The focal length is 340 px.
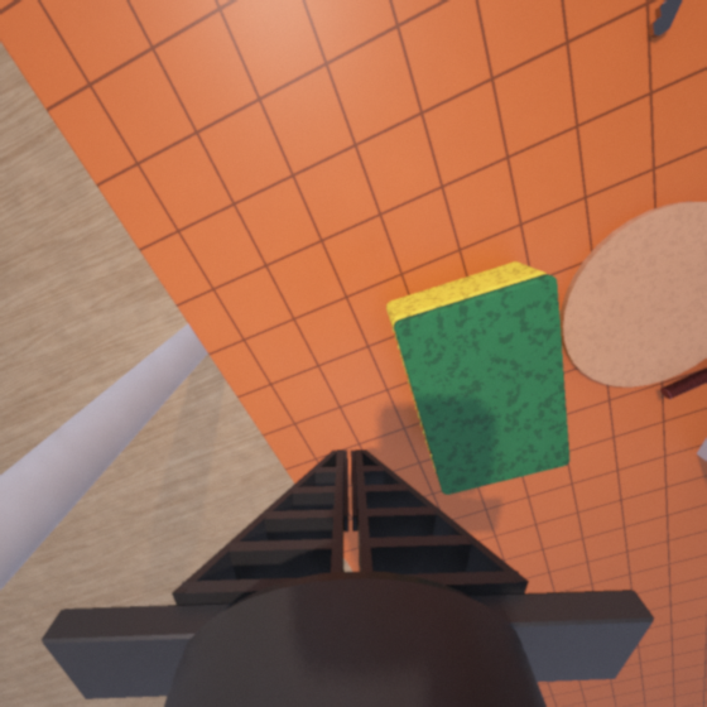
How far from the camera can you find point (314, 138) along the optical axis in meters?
0.152

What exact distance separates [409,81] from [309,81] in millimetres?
42

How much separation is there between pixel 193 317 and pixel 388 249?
11.0 cm

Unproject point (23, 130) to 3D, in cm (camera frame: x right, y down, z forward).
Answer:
(-85.4, -57.6, 88.3)

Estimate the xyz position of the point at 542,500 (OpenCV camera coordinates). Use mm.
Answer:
(138, 108, 250)

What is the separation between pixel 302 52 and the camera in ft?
0.458

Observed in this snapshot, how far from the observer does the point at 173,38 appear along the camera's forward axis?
0.137m

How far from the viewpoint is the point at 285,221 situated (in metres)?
0.167

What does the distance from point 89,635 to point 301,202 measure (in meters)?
0.162

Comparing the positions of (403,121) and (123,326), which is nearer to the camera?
(403,121)

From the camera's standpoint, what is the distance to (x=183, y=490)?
1415mm

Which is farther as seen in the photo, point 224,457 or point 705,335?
point 224,457

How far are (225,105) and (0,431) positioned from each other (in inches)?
68.34

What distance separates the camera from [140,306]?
1084 mm

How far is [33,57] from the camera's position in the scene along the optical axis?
13.9cm

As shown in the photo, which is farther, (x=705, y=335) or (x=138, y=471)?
(x=138, y=471)

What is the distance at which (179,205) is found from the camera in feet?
0.533
